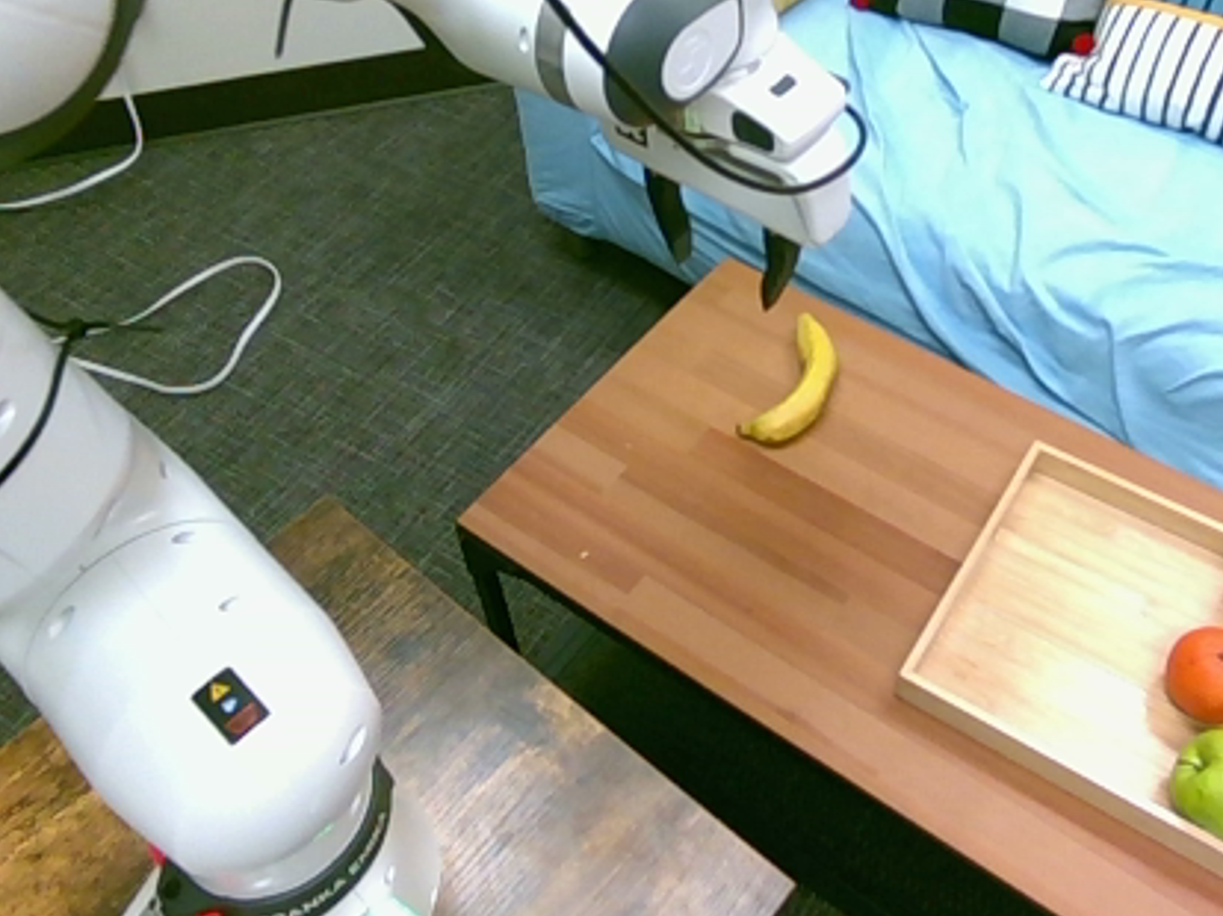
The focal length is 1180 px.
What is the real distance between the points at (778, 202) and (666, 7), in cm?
20.4
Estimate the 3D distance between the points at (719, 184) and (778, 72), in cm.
10.6
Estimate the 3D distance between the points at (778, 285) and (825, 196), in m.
0.125
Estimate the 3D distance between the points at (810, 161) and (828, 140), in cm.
2.1
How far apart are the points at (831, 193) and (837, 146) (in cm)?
3.1
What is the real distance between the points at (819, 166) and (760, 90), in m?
0.062
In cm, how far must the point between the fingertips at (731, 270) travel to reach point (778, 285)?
5.2
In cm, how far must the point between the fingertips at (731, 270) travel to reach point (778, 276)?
5.9
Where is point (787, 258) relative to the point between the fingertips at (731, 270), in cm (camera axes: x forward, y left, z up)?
-5.4, -4.0, 0.5
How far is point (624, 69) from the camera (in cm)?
63.3
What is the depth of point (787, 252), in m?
0.859
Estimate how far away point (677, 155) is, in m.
0.841
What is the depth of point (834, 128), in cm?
76.6
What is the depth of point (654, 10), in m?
0.624
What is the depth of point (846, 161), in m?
0.778
